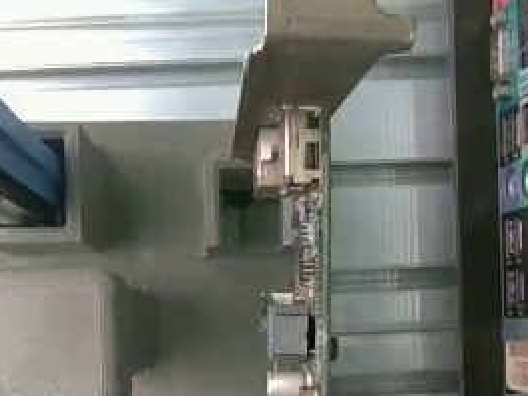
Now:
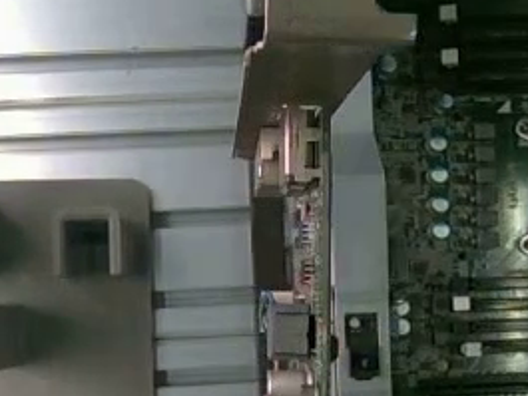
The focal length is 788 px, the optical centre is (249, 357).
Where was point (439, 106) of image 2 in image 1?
out of view
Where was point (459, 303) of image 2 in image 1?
out of view
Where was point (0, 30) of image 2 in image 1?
out of view
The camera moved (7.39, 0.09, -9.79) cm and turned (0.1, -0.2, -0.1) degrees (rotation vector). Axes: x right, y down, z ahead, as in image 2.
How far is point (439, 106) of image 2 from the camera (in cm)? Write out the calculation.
In image 1: out of view, so can't triangulate
Estimated depth ≈ 37.4 cm
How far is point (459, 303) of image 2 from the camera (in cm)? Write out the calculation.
In image 1: out of view, so can't triangulate
Estimated depth ≈ 36.4 cm
